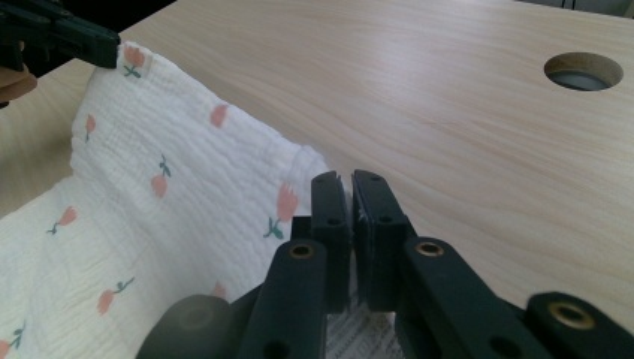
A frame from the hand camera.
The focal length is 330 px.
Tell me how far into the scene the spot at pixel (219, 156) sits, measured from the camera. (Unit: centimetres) about 20 cm
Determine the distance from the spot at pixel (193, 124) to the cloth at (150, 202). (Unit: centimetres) about 7 cm
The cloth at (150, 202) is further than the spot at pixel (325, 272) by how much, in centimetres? about 17 cm
